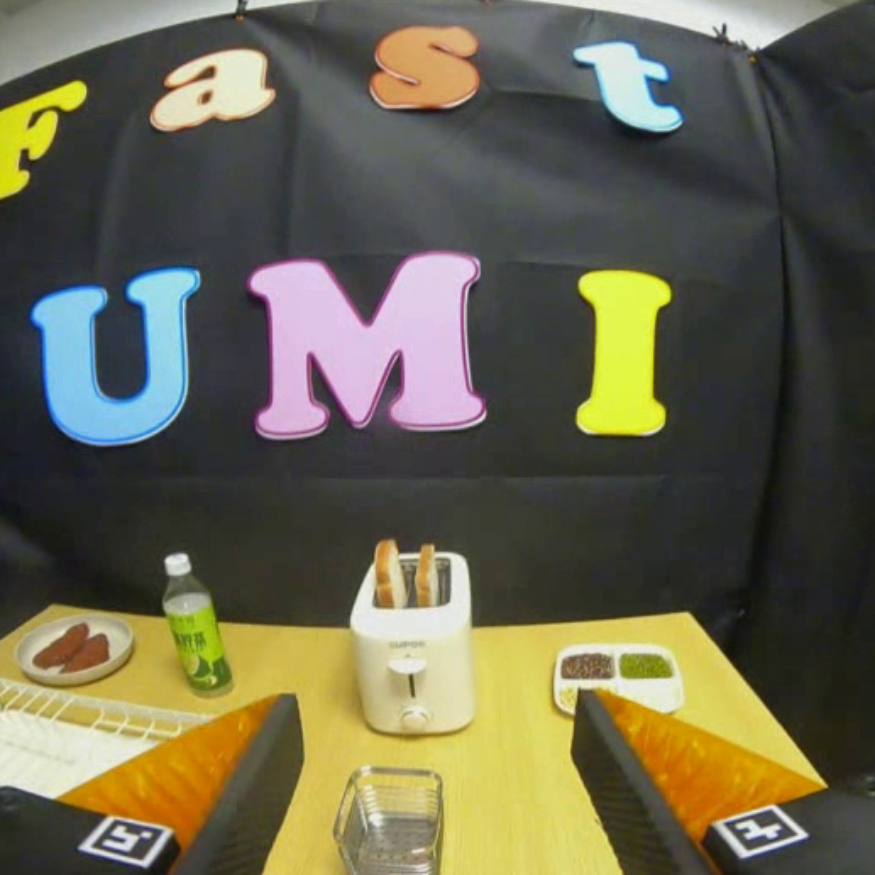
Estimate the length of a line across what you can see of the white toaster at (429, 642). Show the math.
Physical size ≈ 11.5 cm
Endpoints: (355, 646), (471, 641)
Size in the image = √((471 − 355)² + (646 − 641)²) = 116 px
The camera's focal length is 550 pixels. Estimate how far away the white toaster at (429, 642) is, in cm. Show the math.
Distance from the camera = focal length × physical size / size in the image = 550 × 11.5 / 116 = 54.5 cm
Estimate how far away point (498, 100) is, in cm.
70.8
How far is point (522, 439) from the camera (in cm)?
84.3
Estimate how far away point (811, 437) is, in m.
0.809
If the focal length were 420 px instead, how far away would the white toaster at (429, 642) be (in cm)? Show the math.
Distance from the camera = focal length × physical size / size in the image = 420 × 11.5 / 116 = 41.6 cm
